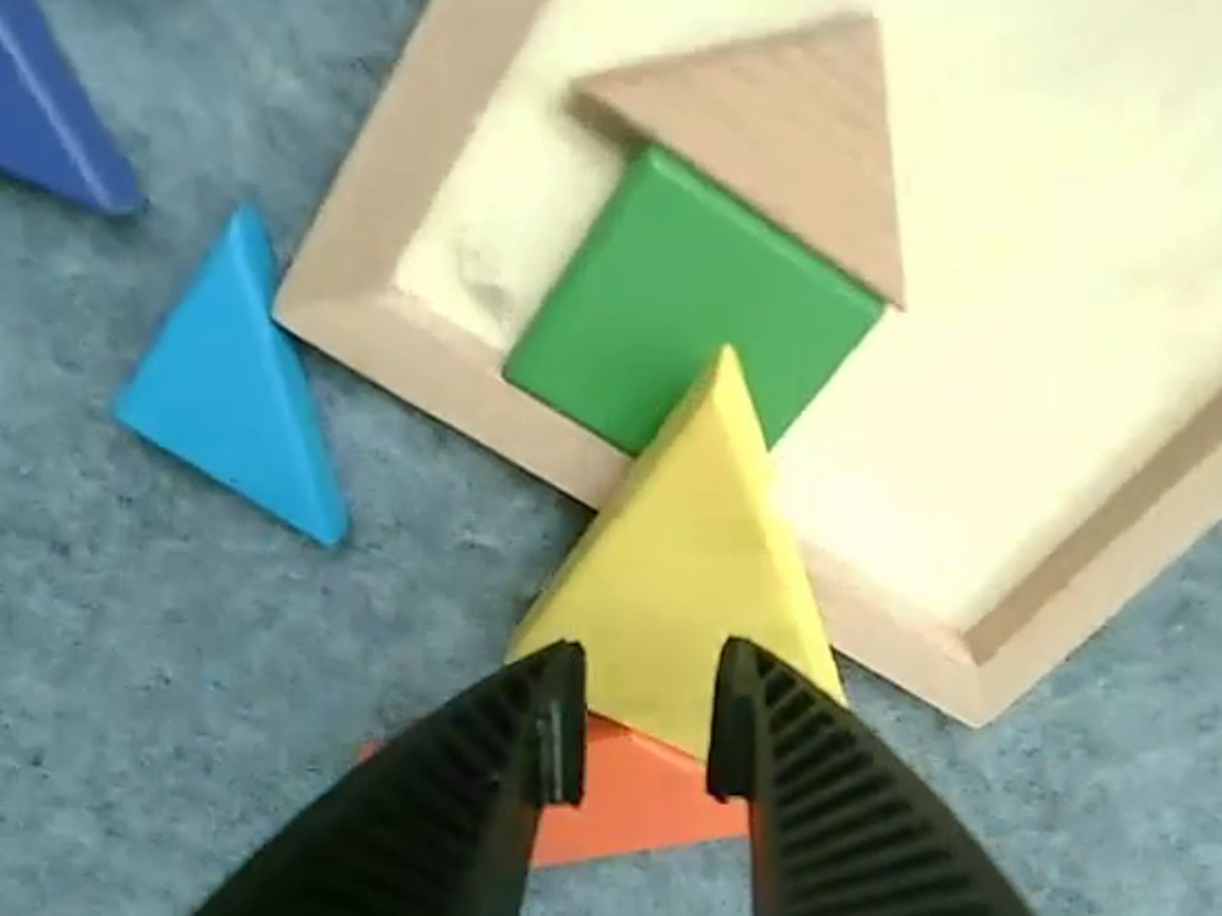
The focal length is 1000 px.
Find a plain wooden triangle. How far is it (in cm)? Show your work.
Position in the image: (767, 139)
Endpoints: (739, 197), (862, 13)
Size in the image = sqrt((862 - 739)^2 + (197 - 13)^2) = 221 px
True size ≈ 2.4 cm
Distance = focal length * true size / size in the image = 1000 * 2.4 / 221 = 10.9 cm
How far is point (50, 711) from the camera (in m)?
0.17
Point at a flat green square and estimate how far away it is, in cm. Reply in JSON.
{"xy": [691, 304], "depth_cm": 12.6}
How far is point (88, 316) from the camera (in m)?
0.14
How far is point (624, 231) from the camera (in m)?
0.12
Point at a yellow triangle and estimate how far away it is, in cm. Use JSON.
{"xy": [682, 561], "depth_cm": 13.1}
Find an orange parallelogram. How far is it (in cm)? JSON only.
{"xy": [602, 816], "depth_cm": 16.6}
